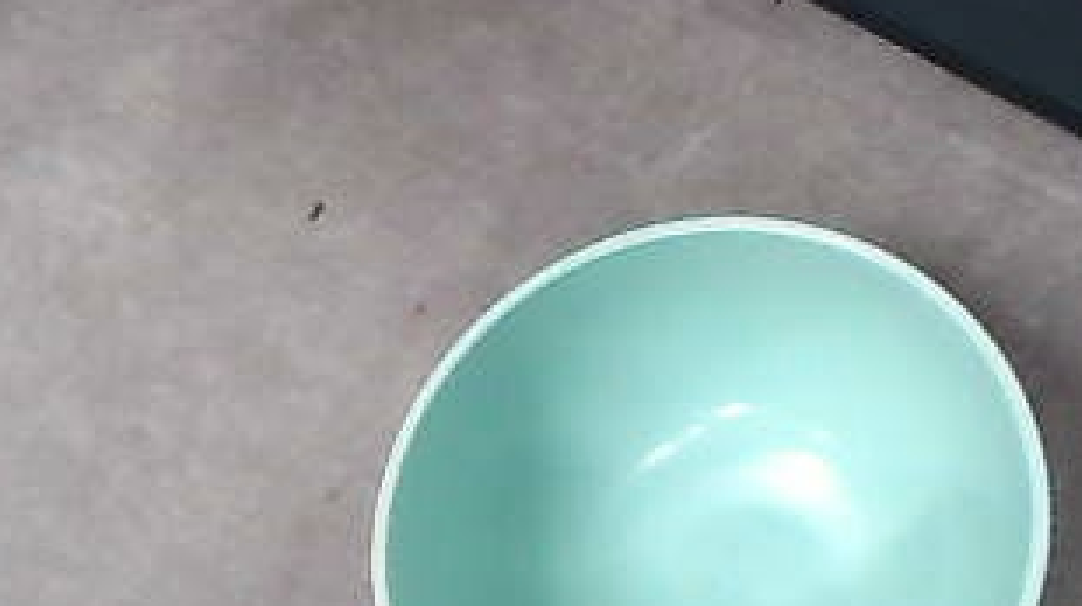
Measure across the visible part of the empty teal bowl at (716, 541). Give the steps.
Real size ≈ 12.4 cm
Edges: (372, 542), (1052, 542)
Apparent size = 1052 − 372 = 680 px
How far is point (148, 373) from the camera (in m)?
0.403
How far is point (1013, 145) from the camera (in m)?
0.337
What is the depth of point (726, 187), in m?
0.359
